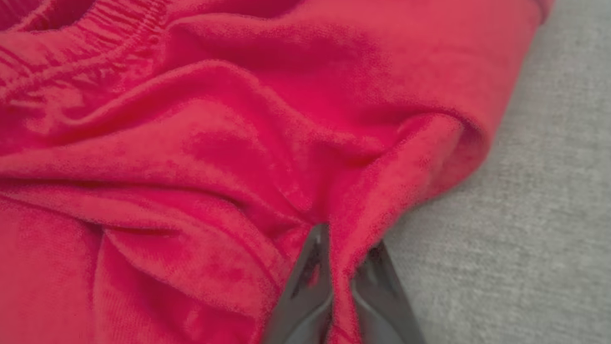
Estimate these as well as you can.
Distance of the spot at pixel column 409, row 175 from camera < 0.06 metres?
nope

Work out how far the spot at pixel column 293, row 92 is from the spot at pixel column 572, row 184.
0.070 metres

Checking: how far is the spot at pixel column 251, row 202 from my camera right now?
0.098 metres

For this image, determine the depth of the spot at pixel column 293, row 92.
0.104 metres

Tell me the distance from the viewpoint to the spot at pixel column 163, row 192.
0.101 metres

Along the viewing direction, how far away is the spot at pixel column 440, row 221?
0.093 metres

